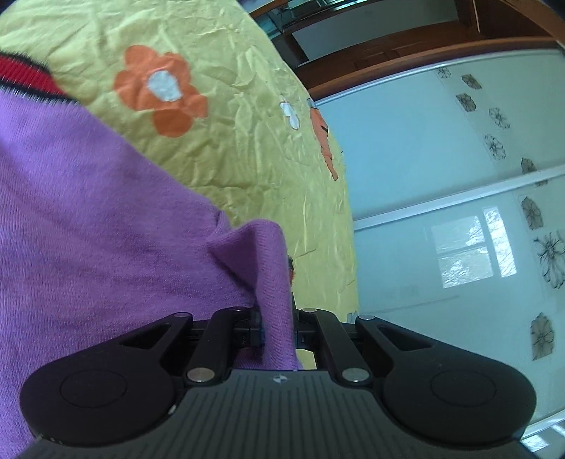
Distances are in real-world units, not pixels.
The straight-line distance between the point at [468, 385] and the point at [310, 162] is 40.6 cm.
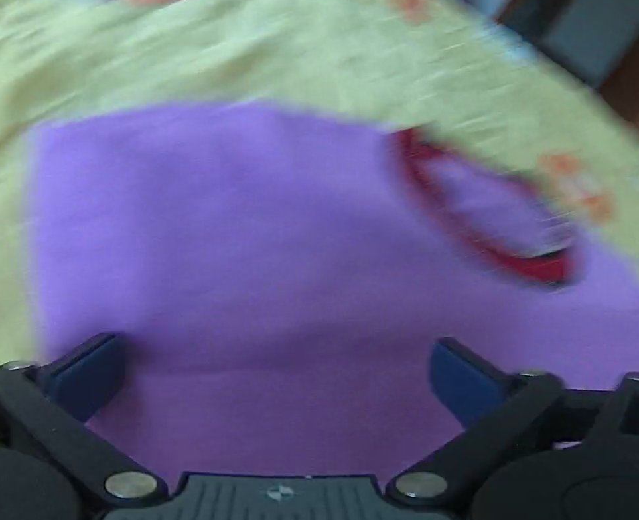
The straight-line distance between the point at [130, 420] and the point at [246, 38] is 25.6 cm.
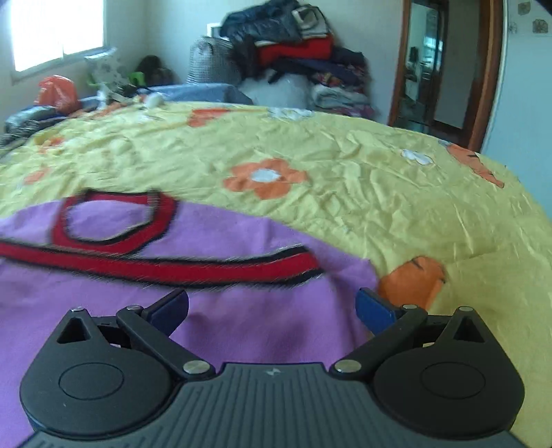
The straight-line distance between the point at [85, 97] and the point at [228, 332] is 250.6 cm.
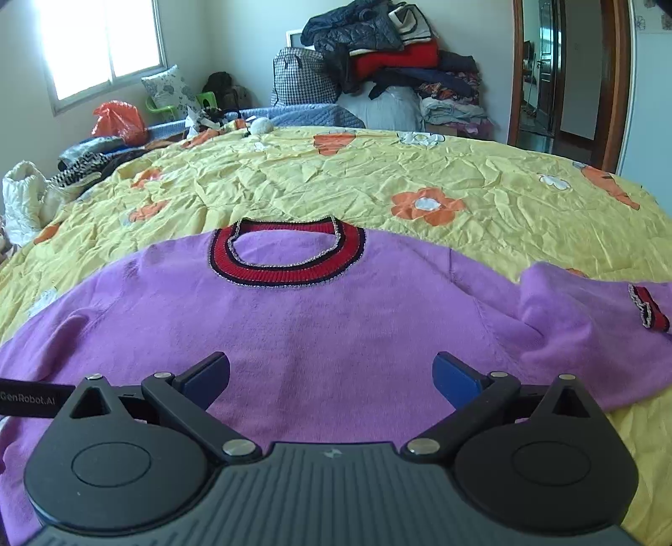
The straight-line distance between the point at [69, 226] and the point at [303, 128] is 60.4 cm.
